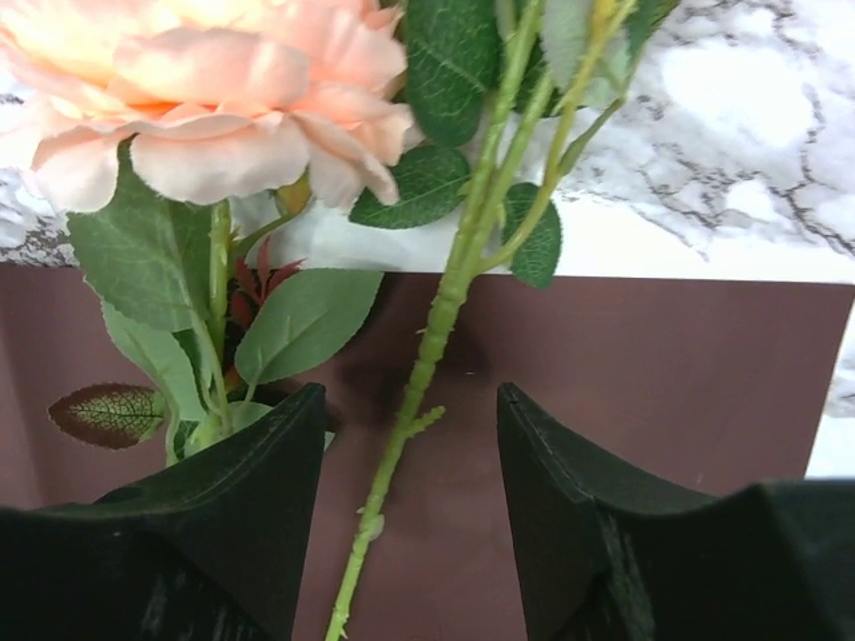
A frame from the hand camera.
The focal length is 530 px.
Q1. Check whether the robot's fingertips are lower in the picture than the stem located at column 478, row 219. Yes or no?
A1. yes

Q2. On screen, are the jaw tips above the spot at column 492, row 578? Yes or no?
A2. yes

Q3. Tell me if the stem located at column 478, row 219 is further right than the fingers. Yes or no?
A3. yes

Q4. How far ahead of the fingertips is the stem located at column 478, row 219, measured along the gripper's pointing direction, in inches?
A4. 0.9 in

